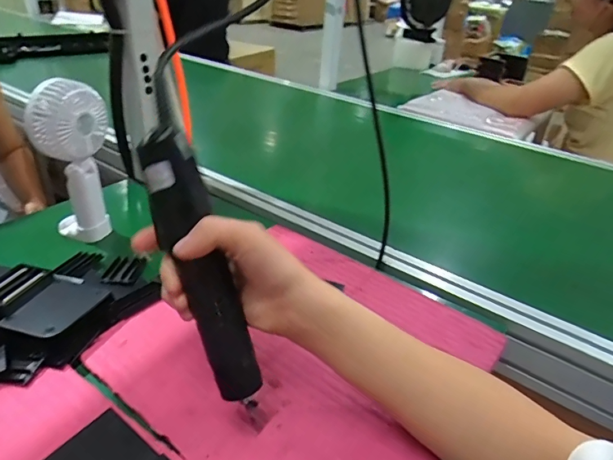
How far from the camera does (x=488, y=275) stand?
4.463 feet

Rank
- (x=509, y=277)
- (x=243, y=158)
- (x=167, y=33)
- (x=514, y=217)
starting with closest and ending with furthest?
(x=167, y=33), (x=514, y=217), (x=509, y=277), (x=243, y=158)

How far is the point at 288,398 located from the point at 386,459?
9.2cm

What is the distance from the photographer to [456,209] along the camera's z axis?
1272 mm

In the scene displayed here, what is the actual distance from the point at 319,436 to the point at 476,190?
975 millimetres

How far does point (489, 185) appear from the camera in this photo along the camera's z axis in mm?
1128

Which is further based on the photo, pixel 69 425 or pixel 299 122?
pixel 299 122

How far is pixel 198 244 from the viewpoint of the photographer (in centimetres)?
28.9

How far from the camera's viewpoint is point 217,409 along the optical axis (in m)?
0.353

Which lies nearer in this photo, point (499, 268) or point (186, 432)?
point (186, 432)

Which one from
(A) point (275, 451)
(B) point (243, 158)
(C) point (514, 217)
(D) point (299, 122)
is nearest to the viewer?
(A) point (275, 451)

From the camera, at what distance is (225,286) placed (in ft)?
1.048

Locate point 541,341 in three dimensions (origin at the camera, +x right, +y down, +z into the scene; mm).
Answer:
(258, 122, 477)

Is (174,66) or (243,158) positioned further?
(243,158)

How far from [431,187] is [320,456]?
3.349ft

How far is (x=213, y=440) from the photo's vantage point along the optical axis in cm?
33.3

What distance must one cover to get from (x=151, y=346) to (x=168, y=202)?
0.569 ft

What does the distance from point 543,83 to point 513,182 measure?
1.013 feet

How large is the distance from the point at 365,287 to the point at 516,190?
2.493 ft

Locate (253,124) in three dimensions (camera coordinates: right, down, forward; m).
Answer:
(-0.201, -0.398, 1.642)

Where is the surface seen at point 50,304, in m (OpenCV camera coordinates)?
(-0.238, 0.069, 0.404)

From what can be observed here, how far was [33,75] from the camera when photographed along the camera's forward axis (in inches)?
52.68

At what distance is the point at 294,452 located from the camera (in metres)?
0.333
